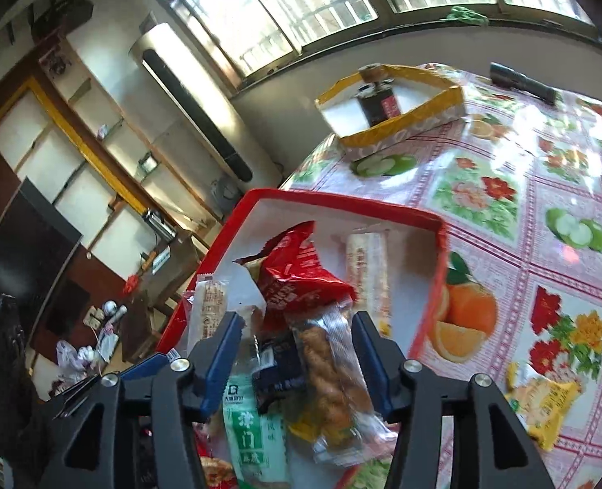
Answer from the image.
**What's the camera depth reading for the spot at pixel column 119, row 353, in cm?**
123.0

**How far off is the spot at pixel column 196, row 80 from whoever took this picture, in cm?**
136.9

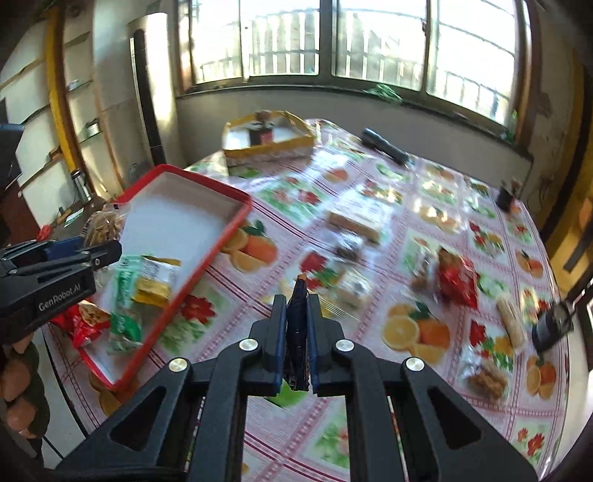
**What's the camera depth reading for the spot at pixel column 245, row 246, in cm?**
29.4

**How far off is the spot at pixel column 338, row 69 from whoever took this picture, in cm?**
112.7

